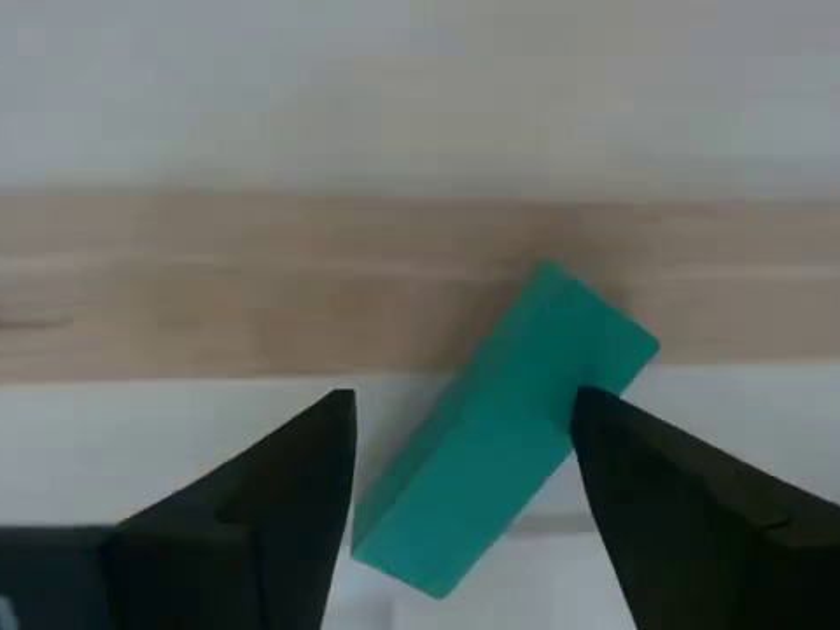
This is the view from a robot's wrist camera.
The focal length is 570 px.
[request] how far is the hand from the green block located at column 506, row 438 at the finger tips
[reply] 8 millimetres.
